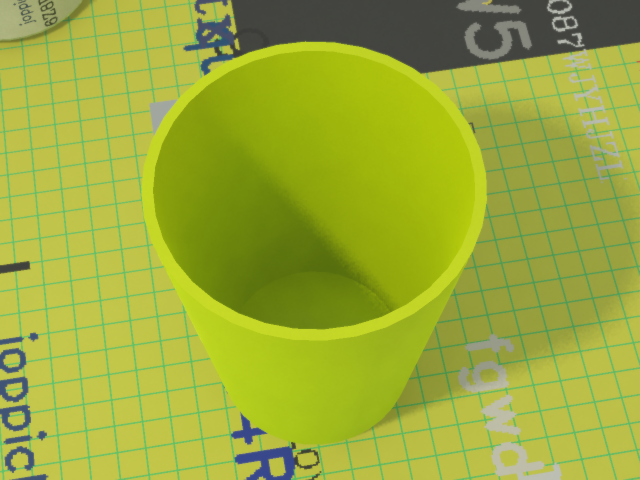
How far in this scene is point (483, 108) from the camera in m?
0.511

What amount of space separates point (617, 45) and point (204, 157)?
19.4cm

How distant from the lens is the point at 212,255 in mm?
432

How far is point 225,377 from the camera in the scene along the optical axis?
1.376ft

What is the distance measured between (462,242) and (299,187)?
8.5cm

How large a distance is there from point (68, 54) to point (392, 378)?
0.635 feet

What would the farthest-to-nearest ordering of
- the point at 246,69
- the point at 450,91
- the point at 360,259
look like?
the point at 450,91 → the point at 360,259 → the point at 246,69

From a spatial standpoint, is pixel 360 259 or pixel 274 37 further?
pixel 274 37

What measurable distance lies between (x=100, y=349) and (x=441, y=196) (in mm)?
134

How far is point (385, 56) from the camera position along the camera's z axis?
38.7 cm

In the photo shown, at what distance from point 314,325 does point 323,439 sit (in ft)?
0.133

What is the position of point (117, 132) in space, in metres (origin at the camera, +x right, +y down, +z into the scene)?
(-0.072, -0.038, 0.506)

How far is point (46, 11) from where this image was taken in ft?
1.686

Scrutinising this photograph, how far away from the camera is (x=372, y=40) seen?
0.525 metres

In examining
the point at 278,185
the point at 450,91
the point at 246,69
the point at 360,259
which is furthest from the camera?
the point at 450,91

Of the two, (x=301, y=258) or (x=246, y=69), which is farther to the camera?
(x=301, y=258)

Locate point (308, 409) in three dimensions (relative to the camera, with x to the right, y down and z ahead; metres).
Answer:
(-0.003, 0.049, 0.411)

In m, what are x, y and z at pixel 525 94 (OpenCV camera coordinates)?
(0.074, -0.052, 0.514)

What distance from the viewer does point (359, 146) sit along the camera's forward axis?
418 millimetres

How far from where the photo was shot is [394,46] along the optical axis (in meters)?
0.524

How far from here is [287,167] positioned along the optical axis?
429 mm

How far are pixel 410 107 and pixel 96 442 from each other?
0.151 m
